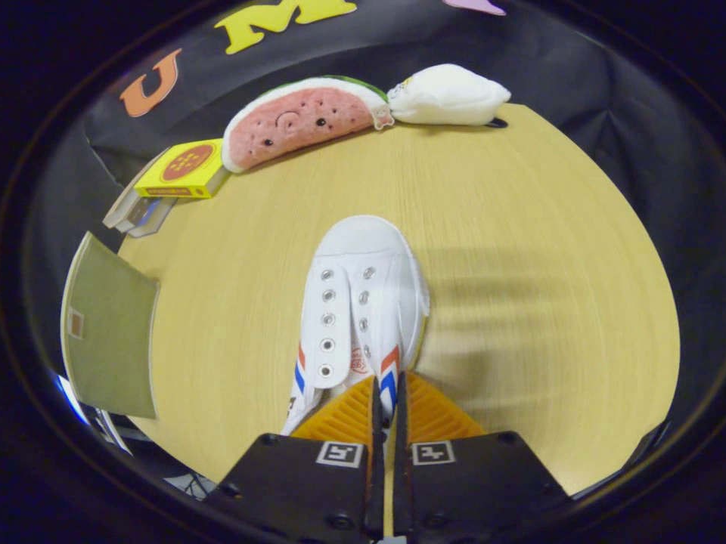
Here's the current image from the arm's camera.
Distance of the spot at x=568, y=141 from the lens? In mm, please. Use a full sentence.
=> Along the camera's viewing axis, the spot at x=568, y=141 is 223 mm out.
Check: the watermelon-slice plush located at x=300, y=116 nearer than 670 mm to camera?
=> Yes.
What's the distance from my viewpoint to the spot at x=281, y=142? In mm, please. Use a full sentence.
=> Looking through the camera, the spot at x=281, y=142 is about 310 mm away.
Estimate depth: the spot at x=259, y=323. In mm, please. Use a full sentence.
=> The z-distance from the camera to the spot at x=259, y=323 is 211 mm.
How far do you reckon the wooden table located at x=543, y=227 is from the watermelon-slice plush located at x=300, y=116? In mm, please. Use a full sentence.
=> The Euclidean distance from the wooden table located at x=543, y=227 to the watermelon-slice plush located at x=300, y=116 measures 353 mm.
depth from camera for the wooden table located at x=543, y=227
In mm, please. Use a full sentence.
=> The wooden table located at x=543, y=227 sits 175 mm from the camera.
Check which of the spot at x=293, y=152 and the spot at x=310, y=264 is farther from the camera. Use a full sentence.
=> Between the spot at x=310, y=264 and the spot at x=293, y=152, the one that lies farther from the camera is the spot at x=293, y=152.
